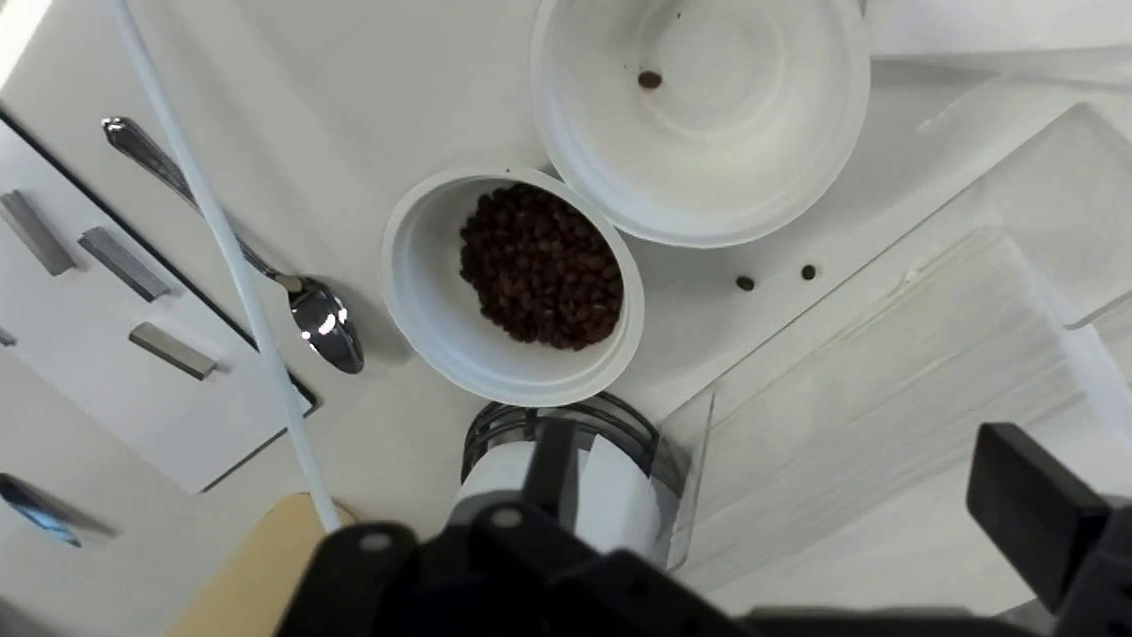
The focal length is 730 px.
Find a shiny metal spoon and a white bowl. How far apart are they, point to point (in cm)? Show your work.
Shiny metal spoon: pixel (319, 311), depth ~ 51.3 cm
White bowl: pixel (532, 376), depth ~ 47.1 cm
Offset in the image plane ~ 16.1 cm
Depth offset = 51.3 - 47.1 = 4.2 cm
Total distance = sqrt(offset in the image plane**2 + depth offset**2) = sqrt(16.1**2 + 4.2**2) = 16.6 cm
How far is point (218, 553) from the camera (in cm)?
75.2
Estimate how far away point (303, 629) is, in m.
0.090
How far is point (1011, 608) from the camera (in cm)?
33.8
